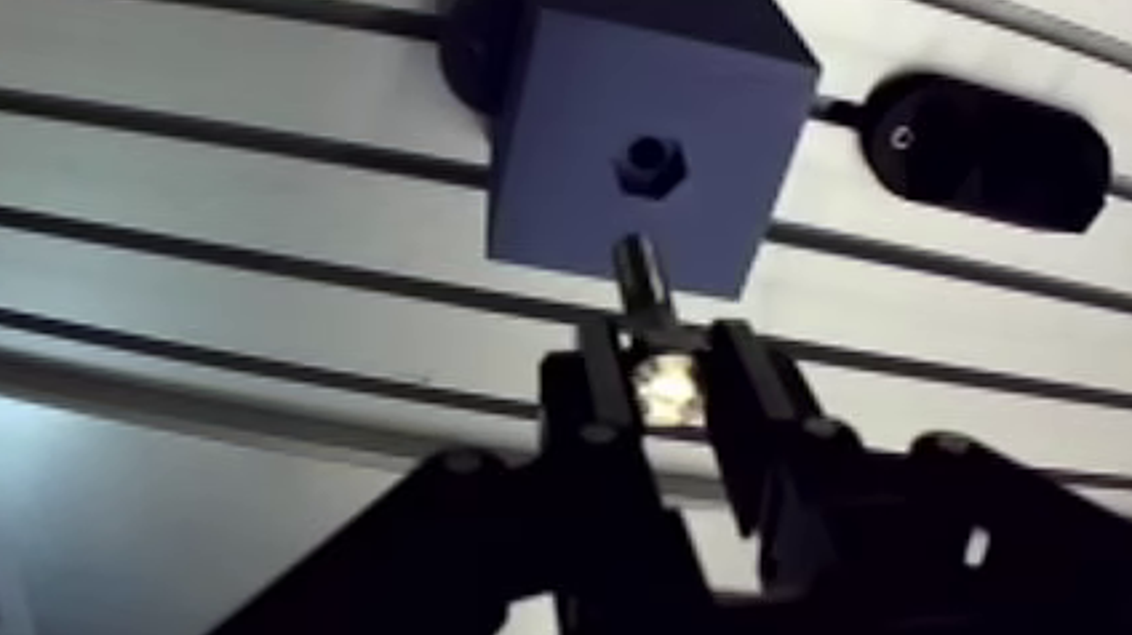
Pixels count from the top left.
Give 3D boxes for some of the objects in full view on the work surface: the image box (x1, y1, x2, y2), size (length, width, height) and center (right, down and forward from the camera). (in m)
black oval device: [860, 72, 1111, 232], [0.097, 0.041, 0.028], [0.148, -0.055, 0.332] m

